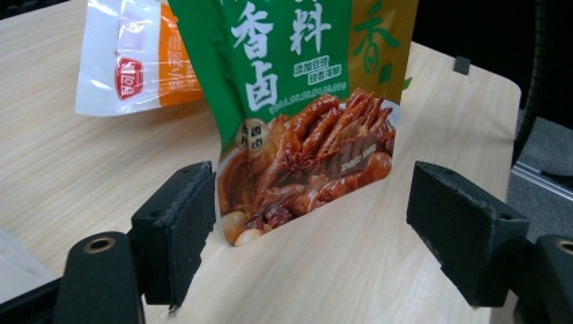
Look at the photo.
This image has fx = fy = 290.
In this image, the depth of the pouch at [304, 101] is roughly 19 centimeters.
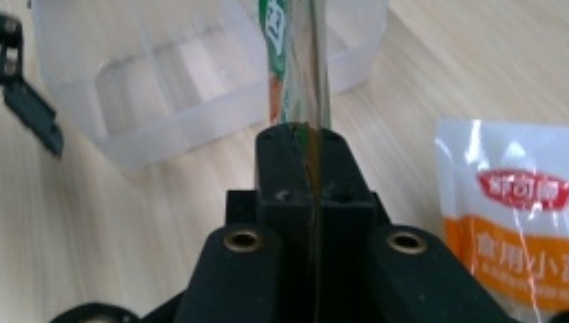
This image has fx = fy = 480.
In this image, the depth of the surface at [125, 275] is roughly 30 centimeters.
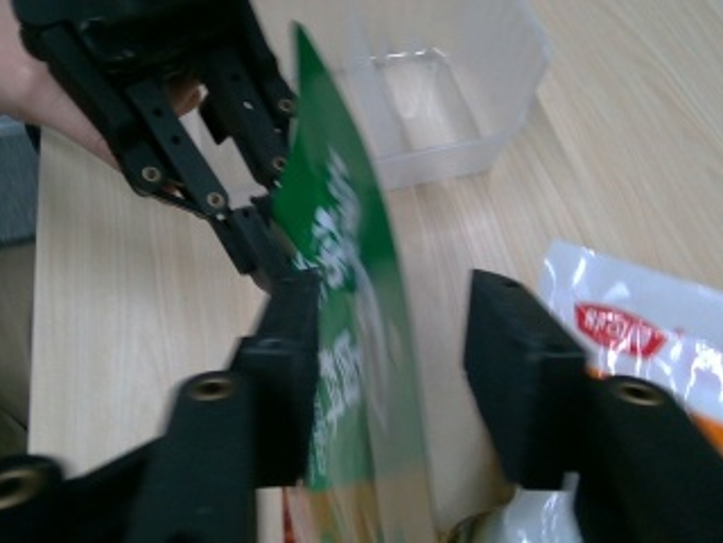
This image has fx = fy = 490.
In this image, the depth of the surface at [414, 73] is roughly 40 centimeters.
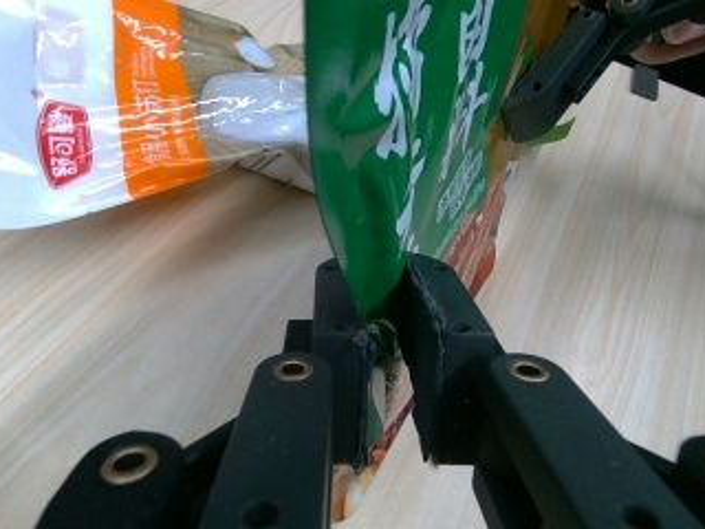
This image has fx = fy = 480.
In this image, the depth of the pouch at [413, 133] is roughly 8 centimeters.
